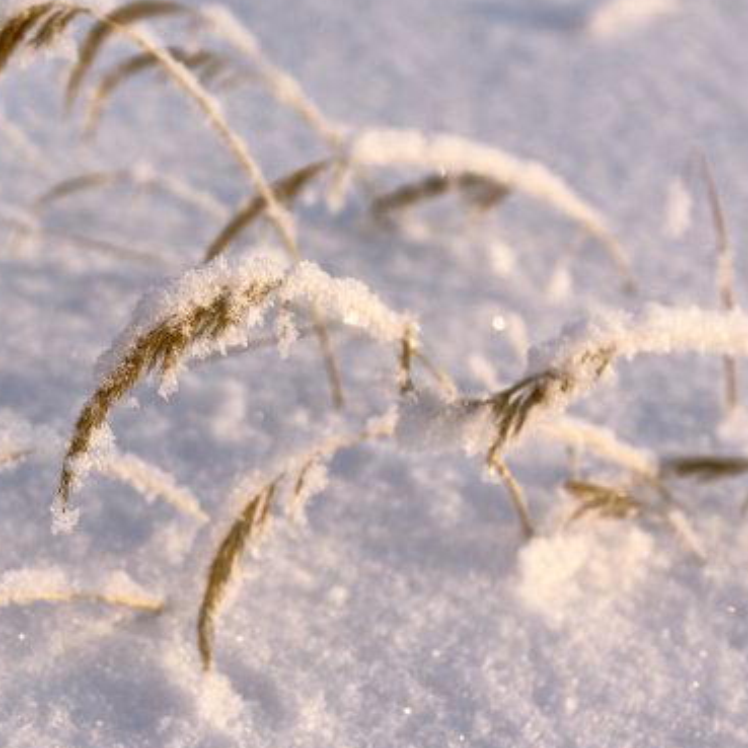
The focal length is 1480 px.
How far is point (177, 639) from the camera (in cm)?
49.1
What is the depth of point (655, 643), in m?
0.501
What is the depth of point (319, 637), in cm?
49.6
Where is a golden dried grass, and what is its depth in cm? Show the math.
Location: (256, 530)
Edges: (197, 649), (380, 426)
Size in pixels = √((380 − 197)² + (649 − 426)²) = 288 px
Physical size ≈ 9.0 cm
Distance = focal length × physical size / size in pixels = 1480 × 9.0 / 288 = 46.2 cm
